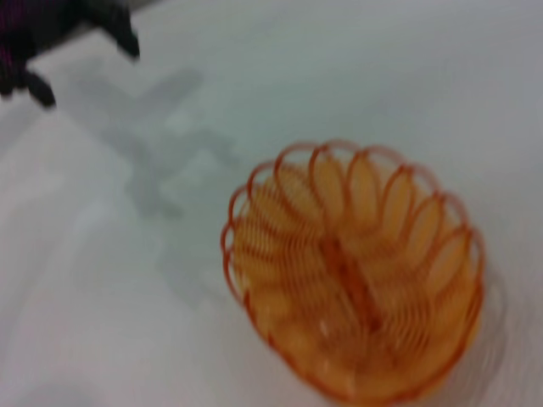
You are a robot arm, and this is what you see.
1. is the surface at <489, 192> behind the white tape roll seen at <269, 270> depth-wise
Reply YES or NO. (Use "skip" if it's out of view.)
skip
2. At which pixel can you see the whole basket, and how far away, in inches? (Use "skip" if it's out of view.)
<352, 270>, 13.0 inches
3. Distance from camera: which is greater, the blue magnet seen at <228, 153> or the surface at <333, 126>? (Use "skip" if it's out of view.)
skip
